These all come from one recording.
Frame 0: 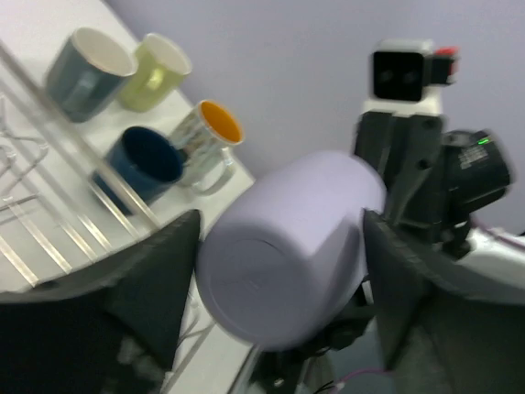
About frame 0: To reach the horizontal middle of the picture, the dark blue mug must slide right.
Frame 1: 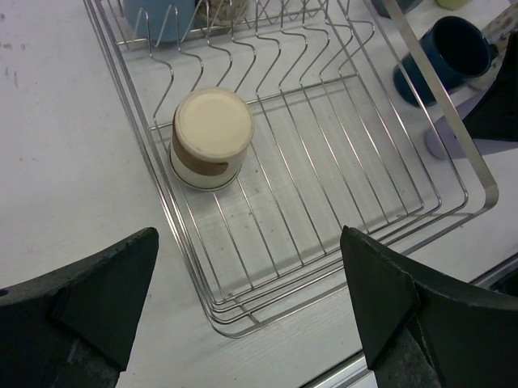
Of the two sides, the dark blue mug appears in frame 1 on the right.
